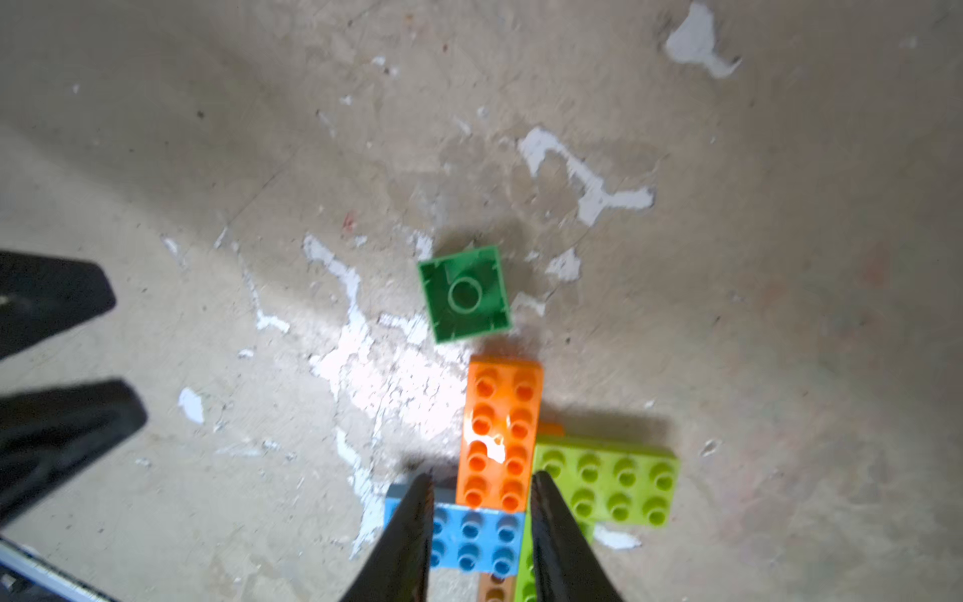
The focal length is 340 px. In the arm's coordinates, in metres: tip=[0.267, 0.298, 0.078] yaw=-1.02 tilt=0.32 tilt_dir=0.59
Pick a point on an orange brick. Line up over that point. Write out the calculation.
Orange brick: pixel (500, 417)
Spot straight below the gripper: (482, 414)
Error right in the picture ≈ 0.007 m
Error up in the picture ≈ -0.003 m
Picture right, in the arm's axes = (cos(yaw), sin(yaw)) = (cos(-1.02), sin(-1.02)) = (0.523, -0.852)
Picture up, in the arm's axes = (-sin(yaw), cos(yaw)) = (0.852, 0.523)
Move = error right × picture right + error up × picture up = 0.007 × (0.523, -0.852) + (-0.003) × (0.852, 0.523) = (0.001, -0.008) m
Goal = tip + move = (0.267, 0.298) + (0.001, -0.008) = (0.268, 0.290) m
Distance to move = √(0.001² + (-0.008)²) = 0.008 m
Lined up before moving (within 0.02 m)? 0.008 < 0.02, so yes
